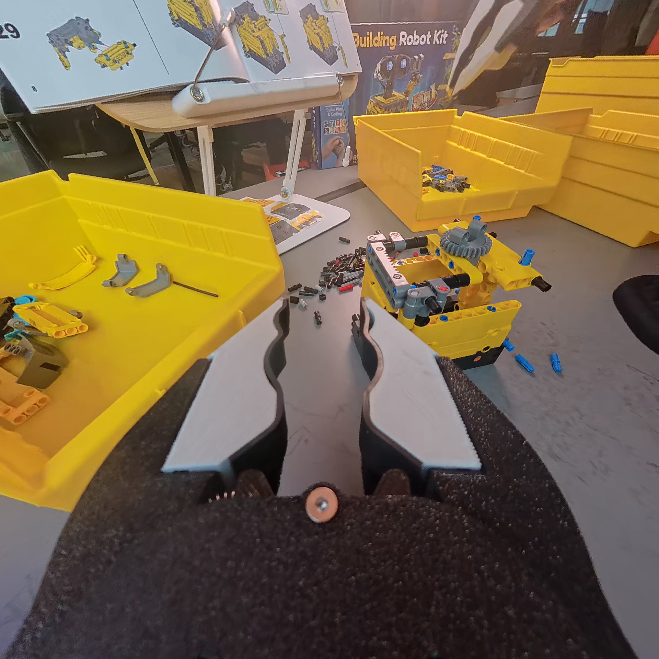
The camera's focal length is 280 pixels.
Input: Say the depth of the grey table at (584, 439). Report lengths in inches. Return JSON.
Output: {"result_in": 7.2}
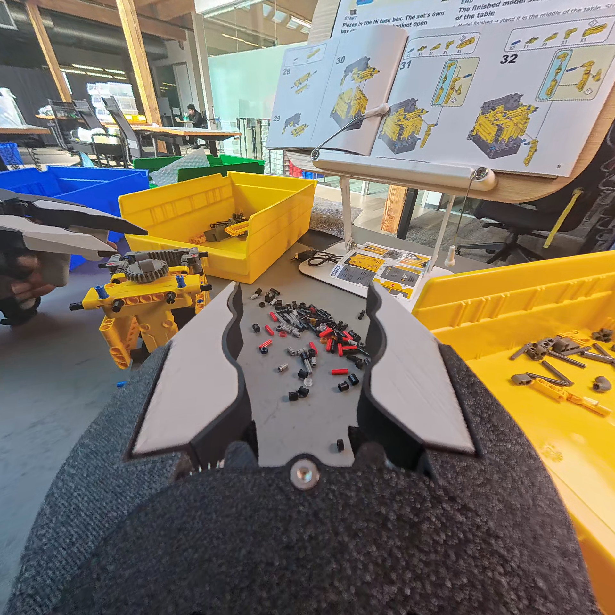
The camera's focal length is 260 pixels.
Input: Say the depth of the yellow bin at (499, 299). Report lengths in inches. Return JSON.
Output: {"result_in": 9.3}
